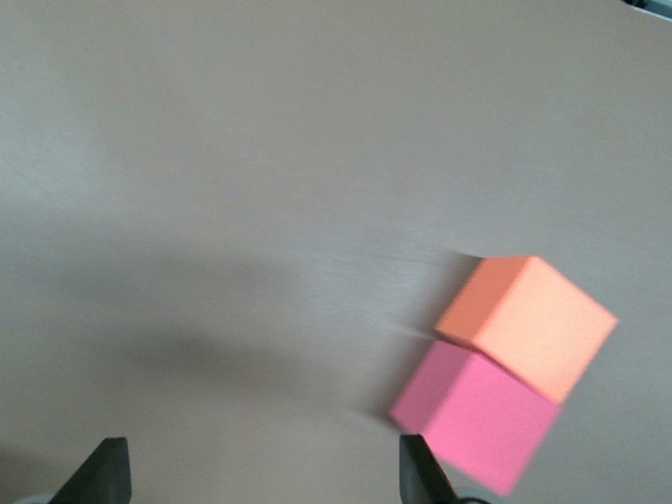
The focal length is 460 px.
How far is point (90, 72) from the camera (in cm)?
31.0
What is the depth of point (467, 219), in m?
0.313
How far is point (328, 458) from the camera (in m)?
0.309
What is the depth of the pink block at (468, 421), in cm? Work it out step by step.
Physical span ≈ 6.1 cm
Edges: (444, 461), (502, 368)
Apparent span = sqrt((502 - 444)^2 + (461 - 368)^2) = 110 px
Distance = focal length * physical span / apparent span = 460 * 6.1 / 110 = 25.5 cm
